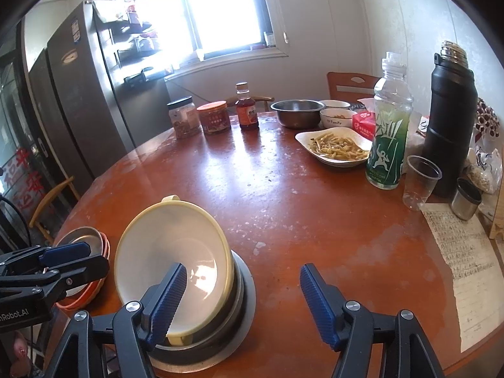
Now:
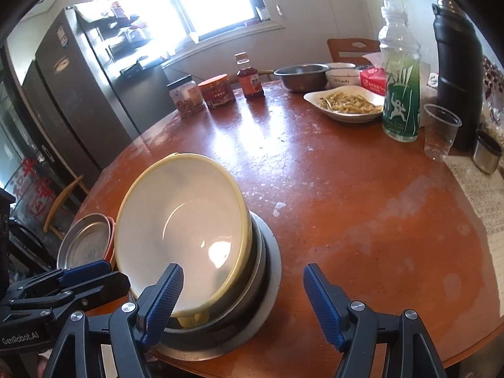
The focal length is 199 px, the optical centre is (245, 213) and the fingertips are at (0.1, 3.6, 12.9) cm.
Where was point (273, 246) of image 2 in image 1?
[249, 283]
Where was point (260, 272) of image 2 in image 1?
[239, 304]
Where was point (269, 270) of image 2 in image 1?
[245, 304]
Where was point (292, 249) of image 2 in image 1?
[267, 287]
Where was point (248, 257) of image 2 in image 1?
[231, 290]
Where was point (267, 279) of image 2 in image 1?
[243, 311]
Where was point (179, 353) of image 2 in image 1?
[166, 365]
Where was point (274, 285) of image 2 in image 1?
[248, 316]
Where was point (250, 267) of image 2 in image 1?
[231, 299]
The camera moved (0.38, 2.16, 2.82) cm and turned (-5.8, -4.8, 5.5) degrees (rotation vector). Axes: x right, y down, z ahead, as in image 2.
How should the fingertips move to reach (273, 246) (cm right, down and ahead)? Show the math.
In image 1: (249, 283)
Lens distortion: too large to triangulate
Depth by eye ≈ 14.9 cm
Right of the camera = (x - centre x) · depth / focal length = (273 - 245) · 14.9 / 199 = 2.1 cm
Down from the camera = (y - centre y) · depth / focal length = (246 - 213) · 14.9 / 199 = 2.5 cm
Offset = (right, down, depth) - fingertips = (2.1, 2.5, 14.9) - (0.1, 3.6, 12.9) = (2.0, -1.1, 2.0) cm
Between the fingers? no
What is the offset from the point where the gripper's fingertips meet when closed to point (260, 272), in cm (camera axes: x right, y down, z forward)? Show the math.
In image 1: (239, 304)
Lens distortion: too large to triangulate
Depth by eye ≈ 12.4 cm
Right of the camera = (x - centre x) · depth / focal length = (260 - 245) · 12.4 / 199 = 0.9 cm
Down from the camera = (y - centre y) · depth / focal length = (272 - 213) · 12.4 / 199 = 3.7 cm
Offset = (right, down, depth) - fingertips = (0.9, 3.7, 12.4) - (0.1, 3.6, 12.9) = (0.8, 0.1, -0.5) cm
Between the fingers? yes
